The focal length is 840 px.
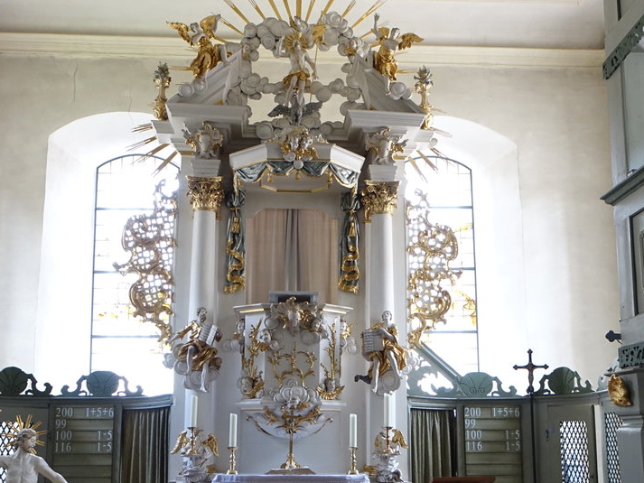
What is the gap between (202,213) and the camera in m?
8.29

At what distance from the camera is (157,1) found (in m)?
11.1

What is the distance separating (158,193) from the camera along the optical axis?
11.6m

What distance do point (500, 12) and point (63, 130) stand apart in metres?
5.98

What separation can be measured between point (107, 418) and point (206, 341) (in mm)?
2385

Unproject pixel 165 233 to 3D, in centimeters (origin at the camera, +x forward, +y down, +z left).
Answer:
(1130, -10, 210)

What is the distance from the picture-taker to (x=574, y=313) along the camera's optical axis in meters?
10.9

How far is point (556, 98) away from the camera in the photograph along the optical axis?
11.7 meters

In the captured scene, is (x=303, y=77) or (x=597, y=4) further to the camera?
(x=597, y=4)

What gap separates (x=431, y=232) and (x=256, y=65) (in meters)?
3.23

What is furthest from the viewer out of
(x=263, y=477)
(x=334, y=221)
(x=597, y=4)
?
(x=597, y=4)

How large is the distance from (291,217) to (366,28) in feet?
13.8

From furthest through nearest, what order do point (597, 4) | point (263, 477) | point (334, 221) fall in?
point (597, 4) > point (334, 221) > point (263, 477)

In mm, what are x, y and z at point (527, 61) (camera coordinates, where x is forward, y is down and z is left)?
(11722, -2455, -2829)

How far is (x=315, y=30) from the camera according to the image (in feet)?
26.8

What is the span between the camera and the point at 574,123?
11595 millimetres

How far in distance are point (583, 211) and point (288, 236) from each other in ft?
15.6

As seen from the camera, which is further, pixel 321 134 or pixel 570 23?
pixel 570 23

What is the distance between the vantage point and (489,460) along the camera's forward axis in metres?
9.44

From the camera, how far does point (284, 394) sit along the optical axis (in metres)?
7.73

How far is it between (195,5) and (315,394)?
18.9 ft

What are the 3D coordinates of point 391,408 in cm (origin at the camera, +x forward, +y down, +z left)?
(803, 162, -68)

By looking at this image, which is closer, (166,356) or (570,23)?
(166,356)
